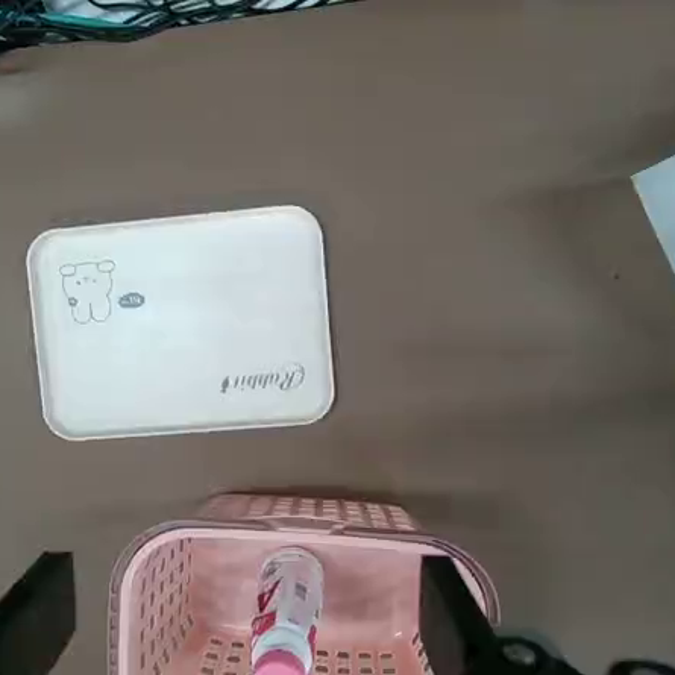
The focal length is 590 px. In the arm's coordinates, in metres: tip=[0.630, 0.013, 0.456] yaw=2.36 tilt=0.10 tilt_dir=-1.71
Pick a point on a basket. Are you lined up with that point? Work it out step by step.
Basket: at (160, 637)
Going straight down, the gripper lands at: (308, 401)
Error right in the image ≈ -0.132 m
Error up in the image ≈ -0.209 m
Image right, in the arm's axes = (cos(yaw), sin(yaw)) = (cos(2.36), sin(2.36)) = (-0.710, 0.704)
Image up, in the arm's axes = (-sin(yaw), cos(yaw)) = (-0.704, -0.710)
Move = error right × image right + error up × image up = -0.132 × (-0.710, 0.704) + (-0.209) × (-0.704, -0.710) = (0.241, 0.055) m
Target = tip + move = (0.630, 0.013) + (0.241, 0.055) = (0.871, 0.068) m
Distance to move = √(0.241² + 0.055²) = 0.247 m
Lined up (within 0.02 m)? 0.247 ≥ 0.02, so no
